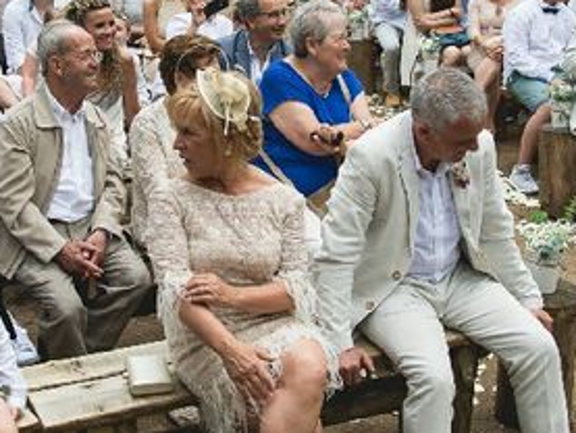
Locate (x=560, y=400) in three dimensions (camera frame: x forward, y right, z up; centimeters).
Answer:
(353, 96, -64)

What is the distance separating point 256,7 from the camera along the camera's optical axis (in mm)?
4994

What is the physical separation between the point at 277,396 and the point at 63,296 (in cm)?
136

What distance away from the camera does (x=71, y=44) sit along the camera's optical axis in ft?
13.5

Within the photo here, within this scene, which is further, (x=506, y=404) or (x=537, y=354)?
(x=506, y=404)

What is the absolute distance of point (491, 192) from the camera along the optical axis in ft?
12.2

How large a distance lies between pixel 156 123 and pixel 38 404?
150 centimetres

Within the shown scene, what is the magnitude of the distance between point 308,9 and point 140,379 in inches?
75.6

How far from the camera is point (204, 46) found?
423cm

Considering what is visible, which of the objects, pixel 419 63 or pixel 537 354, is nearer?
pixel 537 354

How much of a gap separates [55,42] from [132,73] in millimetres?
1168

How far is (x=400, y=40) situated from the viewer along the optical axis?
9816 millimetres

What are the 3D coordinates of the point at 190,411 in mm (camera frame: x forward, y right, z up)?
(3390, -337, -659)

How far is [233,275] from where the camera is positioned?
10.5ft

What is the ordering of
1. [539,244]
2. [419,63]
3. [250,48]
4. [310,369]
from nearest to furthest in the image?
[310,369]
[539,244]
[250,48]
[419,63]

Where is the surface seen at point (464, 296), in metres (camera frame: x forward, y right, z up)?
(3.68, 0.66, -0.29)

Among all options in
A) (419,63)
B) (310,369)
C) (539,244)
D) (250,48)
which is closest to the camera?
(310,369)

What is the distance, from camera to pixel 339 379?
331 centimetres

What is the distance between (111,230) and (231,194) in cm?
133

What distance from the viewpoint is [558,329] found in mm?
4096

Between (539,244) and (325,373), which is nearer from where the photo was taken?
(325,373)

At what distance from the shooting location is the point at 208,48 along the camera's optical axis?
166 inches

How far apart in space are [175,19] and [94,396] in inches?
175
